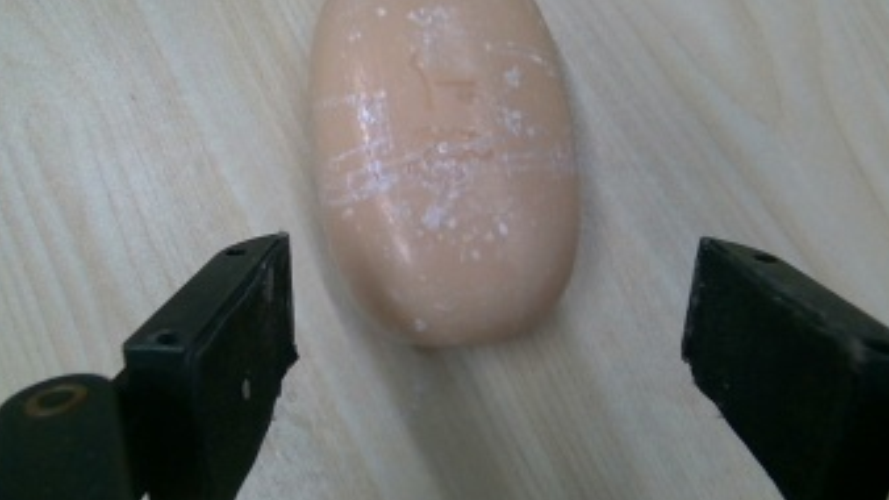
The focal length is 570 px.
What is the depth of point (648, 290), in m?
0.14
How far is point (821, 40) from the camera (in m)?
0.15
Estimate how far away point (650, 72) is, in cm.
14.8
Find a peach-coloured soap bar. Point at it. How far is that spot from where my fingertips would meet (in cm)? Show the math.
Where the fingertips would meet: pixel (478, 259), depth ≈ 11.2 cm
Peach-coloured soap bar: pixel (443, 127), depth ≈ 11.9 cm
Ahead = object depth - fingertip depth = 11.9 - 11.2 = 0.7 cm
Right of the fingertips ≈ -0.7 cm
Down from the fingertips ≈ -2.7 cm
Straight-line distance = sqrt(ahead^2 + right^2 + down^2) = sqrt(0.7^2 + (-0.7)^2 + (-2.7)^2) = 2.9 cm
